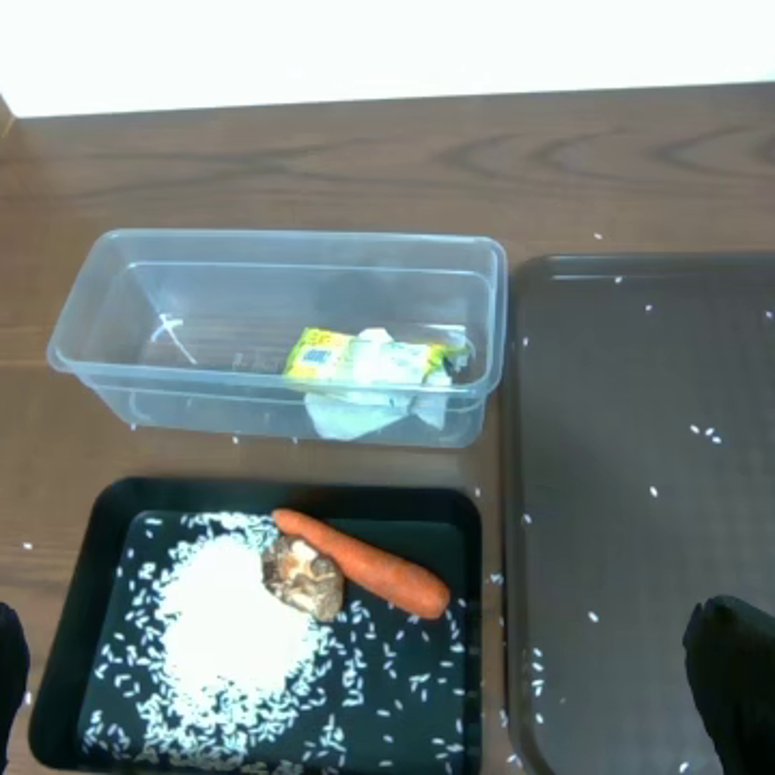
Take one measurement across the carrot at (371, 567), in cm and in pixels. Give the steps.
Physical size ≈ 13.0 cm
Opposite edges: (277, 520), (446, 605)
Size in pixels = √((446 − 277)² + (605 − 520)²) = 189 px
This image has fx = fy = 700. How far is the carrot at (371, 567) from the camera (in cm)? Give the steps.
Distance from the camera = focal length × physical size ÷ size in pixels = 700 × 13.0 ÷ 189 = 48.1 cm
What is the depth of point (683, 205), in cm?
62.4
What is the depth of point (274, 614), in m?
0.471
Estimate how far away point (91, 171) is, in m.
0.756
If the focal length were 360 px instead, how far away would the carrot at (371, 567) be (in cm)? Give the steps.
Distance from the camera = focal length × physical size ÷ size in pixels = 360 × 13.0 ÷ 189 = 24.8 cm
